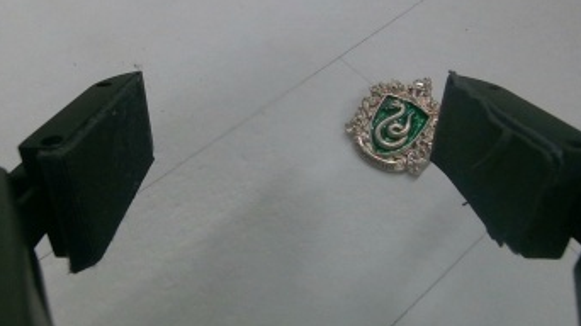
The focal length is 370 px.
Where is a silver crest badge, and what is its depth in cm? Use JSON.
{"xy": [391, 124], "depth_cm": 14.4}
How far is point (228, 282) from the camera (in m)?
0.128
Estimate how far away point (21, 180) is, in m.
0.071
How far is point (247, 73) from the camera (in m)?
0.176
